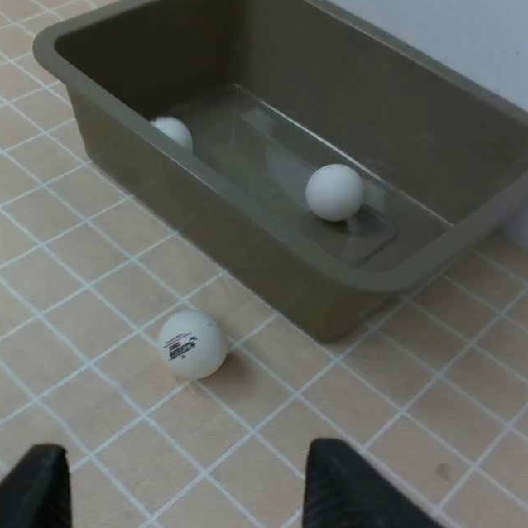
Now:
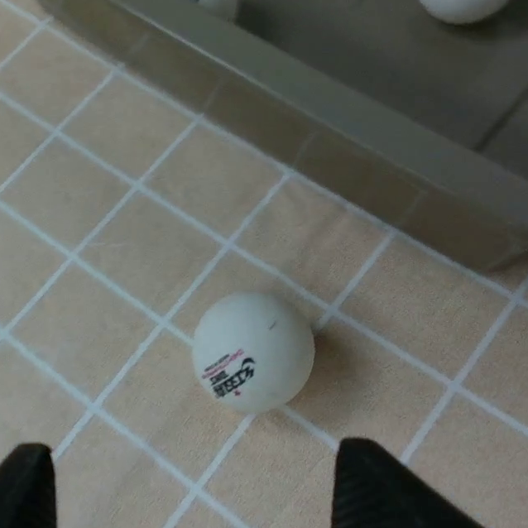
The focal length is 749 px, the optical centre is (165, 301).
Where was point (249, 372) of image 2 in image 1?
[192, 345]
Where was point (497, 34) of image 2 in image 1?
[348, 234]
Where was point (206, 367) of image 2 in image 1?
[167, 341]
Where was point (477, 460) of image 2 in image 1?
[302, 429]
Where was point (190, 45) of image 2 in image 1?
[198, 176]
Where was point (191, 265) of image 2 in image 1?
[159, 305]
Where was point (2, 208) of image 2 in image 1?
[47, 252]
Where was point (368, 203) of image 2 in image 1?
[266, 293]
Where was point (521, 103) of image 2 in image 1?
[354, 268]
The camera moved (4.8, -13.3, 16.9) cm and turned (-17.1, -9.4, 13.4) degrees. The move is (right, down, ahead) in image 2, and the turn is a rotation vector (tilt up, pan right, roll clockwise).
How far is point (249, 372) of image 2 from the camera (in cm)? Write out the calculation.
In image 1: (192, 345)
Lens distortion: small
Without the rotation = (192, 345) rotated by (17.1, 9.4, -13.4) degrees = (302, 95)
Disparity in y = 95 - 372 = -277 px
Pixels from centre = 95 - 301 = -206 px
Depth = (focal length * move down - pixels from centre * move ahead) / disparity = (749 * (-13.3) - (-206) * 16.9) / (-277) = (-9961.7 - (-3481.4)) / (-277) = -6480.3 / (-277) = 23.4 cm
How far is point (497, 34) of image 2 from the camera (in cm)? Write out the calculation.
In image 1: (348, 234)
Lens distortion: small
Without the rotation = (348, 234) rotated by (17.1, 9.4, -13.4) degrees = (455, -79)
Disparity in y = -79 - 34 = -113 px
Pixels from centre = -79 - 301 = -380 px
Depth = (focal length * move down - pixels from centre * move ahead) / disparity = (749 * (-13.3) - (-380) * 16.9) / (-113) = (-9961.7 - (-6422)) / (-113) = -3539.7 / (-113) = 31.3 cm
